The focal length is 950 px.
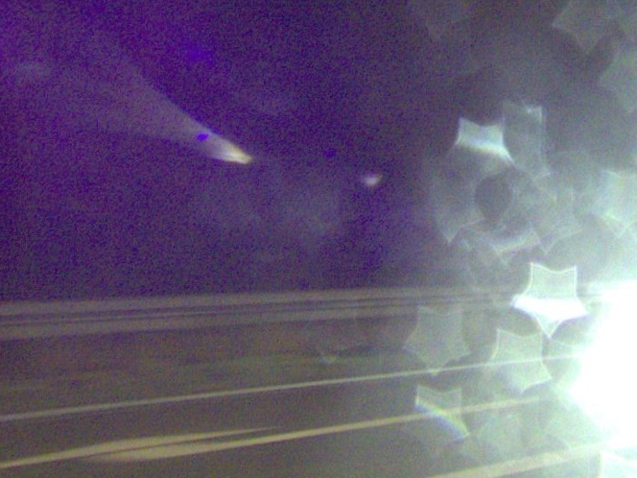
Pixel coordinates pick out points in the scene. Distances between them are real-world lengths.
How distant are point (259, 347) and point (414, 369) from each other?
6.37 feet

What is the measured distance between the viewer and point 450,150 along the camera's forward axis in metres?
18.1

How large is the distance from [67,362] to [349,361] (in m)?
2.69

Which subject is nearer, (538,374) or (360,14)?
(538,374)

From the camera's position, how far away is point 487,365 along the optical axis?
1038 centimetres

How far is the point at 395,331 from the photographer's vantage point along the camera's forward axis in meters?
11.8

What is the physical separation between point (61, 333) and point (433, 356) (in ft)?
12.9

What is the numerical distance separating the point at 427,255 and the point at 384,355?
25.9 feet

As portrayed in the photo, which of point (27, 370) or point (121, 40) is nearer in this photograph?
point (27, 370)

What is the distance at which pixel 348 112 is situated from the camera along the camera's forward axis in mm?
18214

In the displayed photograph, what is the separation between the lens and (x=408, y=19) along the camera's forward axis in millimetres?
17513

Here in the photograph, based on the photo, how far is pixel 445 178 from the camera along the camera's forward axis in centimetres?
1607

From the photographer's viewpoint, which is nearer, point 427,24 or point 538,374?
point 538,374

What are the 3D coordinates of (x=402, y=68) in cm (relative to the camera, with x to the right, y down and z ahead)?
(142, -273, 1571)

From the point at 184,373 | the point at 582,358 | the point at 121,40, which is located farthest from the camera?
the point at 121,40

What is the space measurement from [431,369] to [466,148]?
9.43 meters

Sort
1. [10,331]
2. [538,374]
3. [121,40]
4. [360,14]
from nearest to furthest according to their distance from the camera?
[10,331] → [538,374] → [360,14] → [121,40]

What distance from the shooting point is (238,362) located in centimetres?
935

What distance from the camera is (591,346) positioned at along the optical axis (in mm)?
11428

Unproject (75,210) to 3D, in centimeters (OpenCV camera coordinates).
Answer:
(-318, -36, 1316)

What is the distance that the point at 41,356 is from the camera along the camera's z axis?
9.25 m

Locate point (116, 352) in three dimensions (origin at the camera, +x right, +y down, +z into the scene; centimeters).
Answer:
(-206, 113, 1028)

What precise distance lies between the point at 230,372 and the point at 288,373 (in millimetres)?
538
